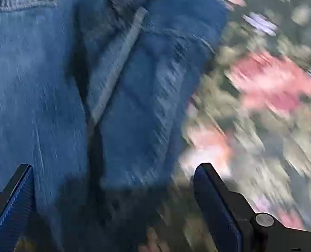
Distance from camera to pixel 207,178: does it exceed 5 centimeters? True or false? True
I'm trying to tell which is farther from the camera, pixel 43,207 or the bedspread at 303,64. bedspread at 303,64
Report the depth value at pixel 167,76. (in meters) 0.160
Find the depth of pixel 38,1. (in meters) 0.139
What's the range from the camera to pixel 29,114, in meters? 0.124
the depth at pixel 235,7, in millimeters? 185
